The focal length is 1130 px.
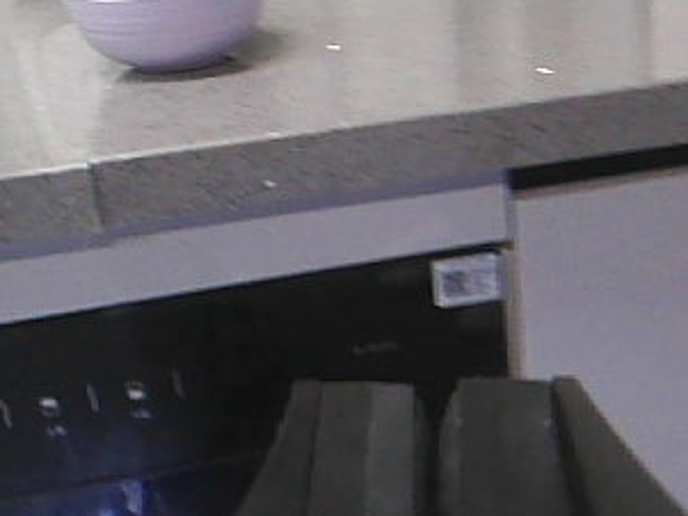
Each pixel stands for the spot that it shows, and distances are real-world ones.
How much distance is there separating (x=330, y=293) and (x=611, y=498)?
0.583 meters

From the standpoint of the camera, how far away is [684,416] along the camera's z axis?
73.9 cm

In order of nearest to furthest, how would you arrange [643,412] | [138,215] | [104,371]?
[138,215]
[104,371]
[643,412]

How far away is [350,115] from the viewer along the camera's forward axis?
640 millimetres

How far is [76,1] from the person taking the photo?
0.717 metres

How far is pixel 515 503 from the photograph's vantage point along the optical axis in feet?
0.315

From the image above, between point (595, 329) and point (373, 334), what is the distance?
0.459ft

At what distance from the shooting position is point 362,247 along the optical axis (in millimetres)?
664

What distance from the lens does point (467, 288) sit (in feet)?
2.251

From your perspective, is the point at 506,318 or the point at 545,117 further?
the point at 506,318

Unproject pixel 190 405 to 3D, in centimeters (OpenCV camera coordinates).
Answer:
(-9.0, 8.7, 69.2)

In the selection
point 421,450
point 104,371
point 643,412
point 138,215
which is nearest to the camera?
point 421,450

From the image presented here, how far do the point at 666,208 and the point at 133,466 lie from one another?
35.6cm

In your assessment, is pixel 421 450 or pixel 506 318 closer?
pixel 421 450

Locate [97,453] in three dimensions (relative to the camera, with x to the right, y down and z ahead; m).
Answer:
(-0.144, 0.114, 0.696)

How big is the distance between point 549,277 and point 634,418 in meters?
0.119

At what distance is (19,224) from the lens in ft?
2.023

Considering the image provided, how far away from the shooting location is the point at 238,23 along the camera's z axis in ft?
2.406

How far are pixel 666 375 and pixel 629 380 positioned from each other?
25 mm

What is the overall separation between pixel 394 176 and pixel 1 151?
217mm

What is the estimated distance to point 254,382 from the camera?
0.691 meters

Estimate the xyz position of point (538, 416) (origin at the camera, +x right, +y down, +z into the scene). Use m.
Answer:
(0.018, 0.015, 0.108)

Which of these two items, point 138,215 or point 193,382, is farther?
point 193,382
